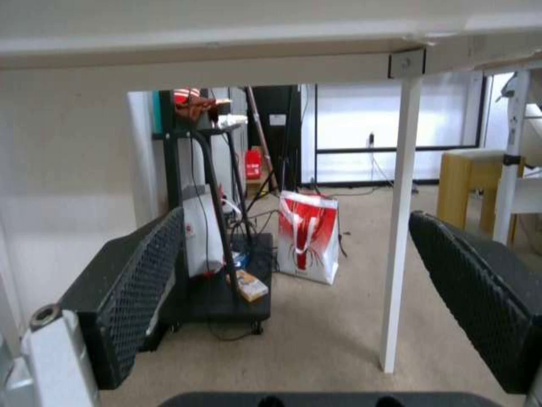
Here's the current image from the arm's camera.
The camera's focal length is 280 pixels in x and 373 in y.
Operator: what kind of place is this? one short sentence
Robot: It looks like a lab or workshop room, seen from under a table.
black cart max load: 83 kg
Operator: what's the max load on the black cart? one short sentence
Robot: The black cart's max load is 83 kg.
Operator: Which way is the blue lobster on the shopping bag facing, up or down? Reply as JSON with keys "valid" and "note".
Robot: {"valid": false, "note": "The lobster print on the bag is red, not blue."}
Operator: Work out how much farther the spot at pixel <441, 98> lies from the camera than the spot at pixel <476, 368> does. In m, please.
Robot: ~1.96 m
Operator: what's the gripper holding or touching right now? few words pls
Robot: nothing, it's empty
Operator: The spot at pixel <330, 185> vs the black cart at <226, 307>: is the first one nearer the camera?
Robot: no
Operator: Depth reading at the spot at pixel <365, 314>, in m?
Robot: ~1.17 m
